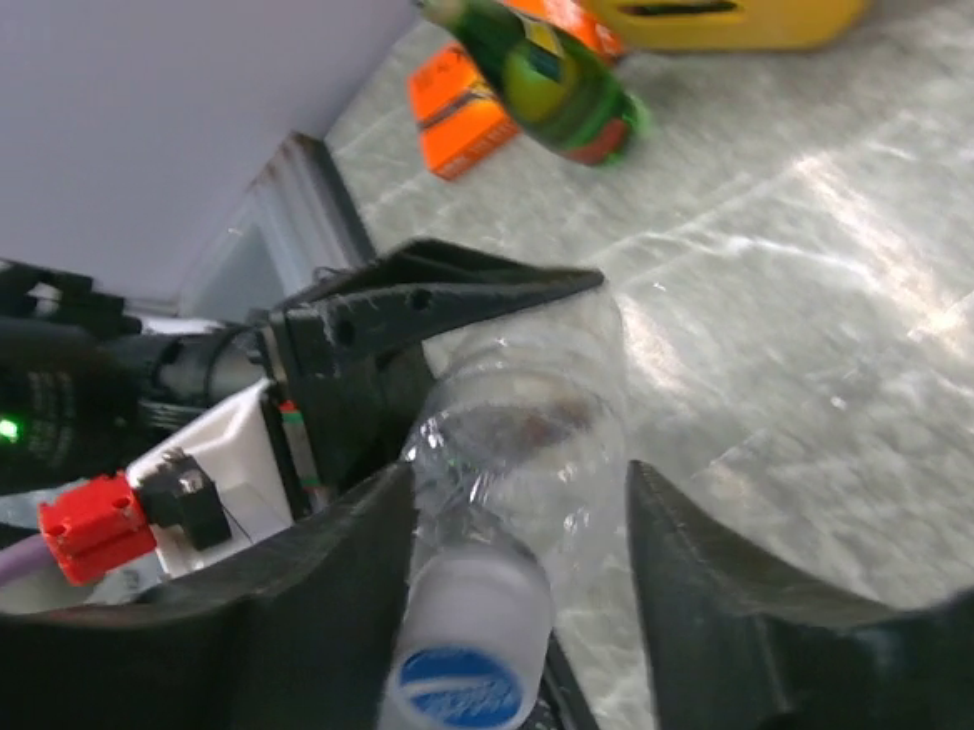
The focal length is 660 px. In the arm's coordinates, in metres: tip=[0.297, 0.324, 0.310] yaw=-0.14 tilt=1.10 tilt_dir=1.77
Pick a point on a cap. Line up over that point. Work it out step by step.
Cap: pixel (472, 642)
Going straight down, the gripper lands at: (578, 477)
Gap right in the image ≈ 0.007 m, ignoring height (the point only appears left of the landing spot because of the viewpoint)
Gap up in the image ≈ -0.031 m
Image right, in the arm's axes = (cos(yaw), sin(yaw)) = (cos(-0.14), sin(-0.14)) = (0.990, -0.140)
Image up, in the arm's axes = (-sin(yaw), cos(yaw)) = (0.140, 0.990)
Move = gap right × image right + gap up × image up = 0.007 × (0.990, -0.140) + (-0.031) × (0.140, 0.990) = (0.003, -0.032) m
Target = tip + move = (0.297, 0.324) + (0.003, -0.032) = (0.300, 0.292) m
Distance to move = √(0.003² + (-0.032)²) = 0.032 m
Lined up to begin with (within 0.02 m)? 0.032 ≥ 0.02, so no
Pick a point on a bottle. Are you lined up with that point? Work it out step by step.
Bottle: pixel (517, 442)
Going straight down, the gripper lands at: (578, 477)
Gap right in the image ≈ -0.014 m
Gap up in the image ≈ 0.009 m
Image right, in the arm's axes = (cos(yaw), sin(yaw)) = (cos(-0.14), sin(-0.14)) = (0.990, -0.140)
Image up, in the arm's axes = (-sin(yaw), cos(yaw)) = (0.140, 0.990)
Move = gap right × image right + gap up × image up = -0.014 × (0.990, -0.140) + 0.009 × (0.140, 0.990) = (-0.013, 0.011) m
Target = tip + move = (0.297, 0.324) + (-0.013, 0.011) = (0.284, 0.335) m
Distance to move = √((-0.013)² + 0.011²) = 0.017 m
Lined up (within 0.02 m)? 0.017 < 0.02, so yes
